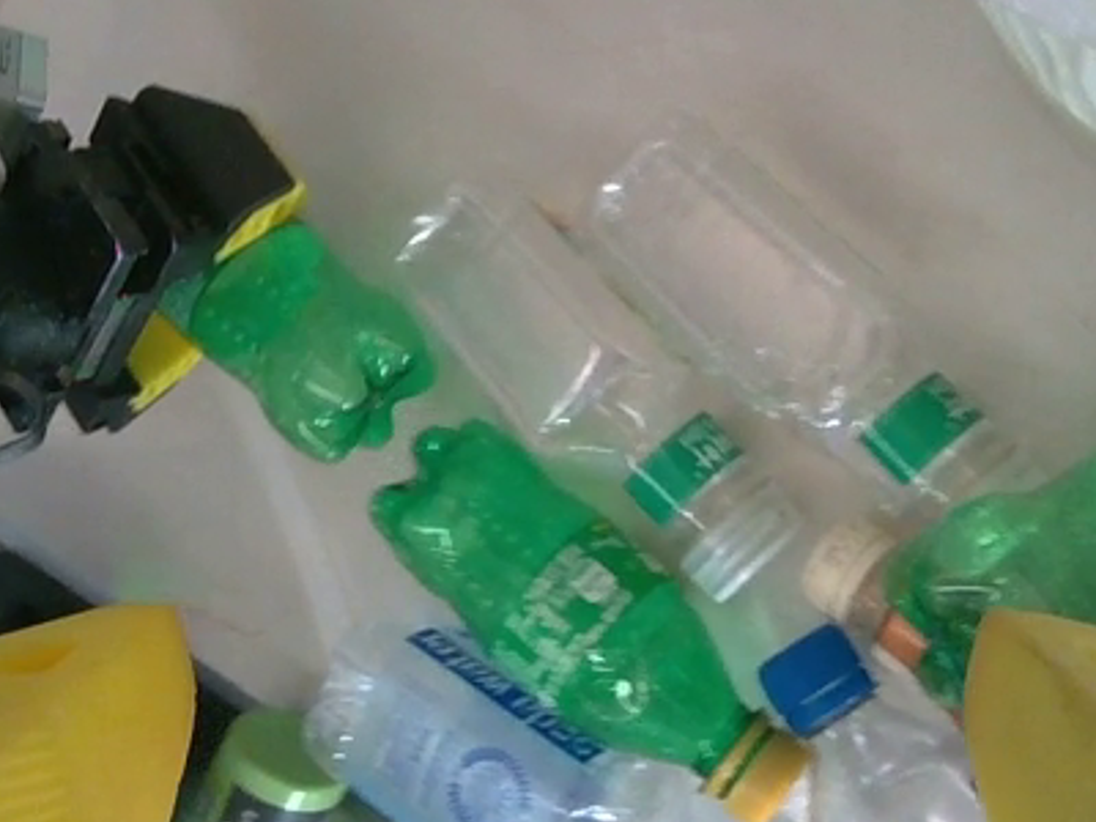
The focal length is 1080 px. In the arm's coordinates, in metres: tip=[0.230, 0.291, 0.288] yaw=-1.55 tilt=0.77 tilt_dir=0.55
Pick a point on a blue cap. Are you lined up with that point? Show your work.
Blue cap: at (817, 680)
Where the gripper would land if it went straight down: (918, 539)
Error right in the picture ≈ -0.039 m
Error up in the picture ≈ -0.045 m
Picture right, in the arm's axes = (cos(yaw), sin(yaw)) = (cos(-1.55), sin(-1.55)) = (0.021, -1.000)
Picture up, in the arm's axes = (-sin(yaw), cos(yaw)) = (1.000, 0.021)
Move = error right · picture right + error up · picture up = -0.039 · (0.021, -1.000) + (-0.045) · (1.000, 0.021) = (-0.046, 0.038) m
Goal = tip + move = (0.230, 0.291) + (-0.046, 0.038) = (0.184, 0.329) m
Length of the move = √((-0.046)² + 0.038²) = 0.060 m
Lined up (within 0.02 m)? 0.060 ≥ 0.02, so no
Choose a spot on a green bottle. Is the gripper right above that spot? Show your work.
Green bottle: at (330, 352)
Where the gripper would land if it went straight down: (918, 539)
Error right in the picture ≈ -0.189 m
Error up in the picture ≈ 0.054 m
Picture right, in the arm's axes = (cos(yaw), sin(yaw)) = (cos(-1.55), sin(-1.55)) = (0.021, -1.000)
Picture up, in the arm's axes = (-sin(yaw), cos(yaw)) = (1.000, 0.021)
Move = error right · picture right + error up · picture up = -0.189 · (0.021, -1.000) + 0.054 · (1.000, 0.021) = (0.050, 0.190) m
Goal = tip + move = (0.230, 0.291) + (0.050, 0.190) = (0.280, 0.481) m
Length of the move = √(0.050² + 0.190²) = 0.196 m
Lined up (within 0.02 m)? 0.196 ≥ 0.02, so no
